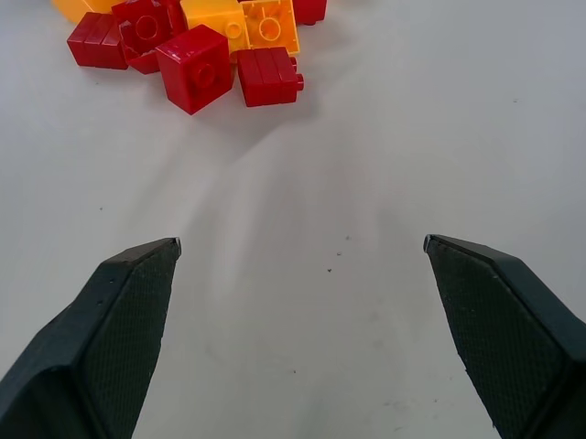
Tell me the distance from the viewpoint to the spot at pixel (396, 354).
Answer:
I'd say 0.131 metres.
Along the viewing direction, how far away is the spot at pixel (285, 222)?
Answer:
It's 0.164 metres away.
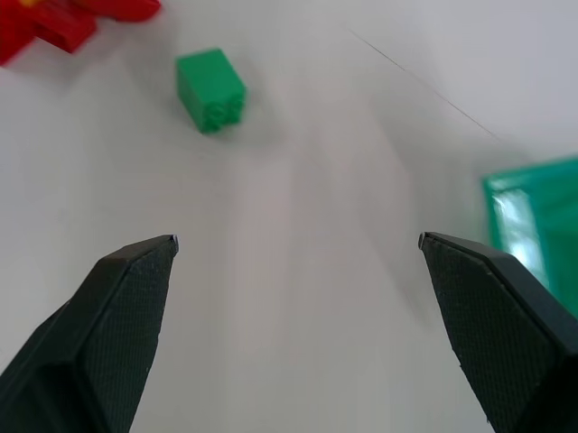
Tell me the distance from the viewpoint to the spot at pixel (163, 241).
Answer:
I'd say 0.096 metres.
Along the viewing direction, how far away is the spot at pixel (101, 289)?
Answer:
It's 0.067 metres away.
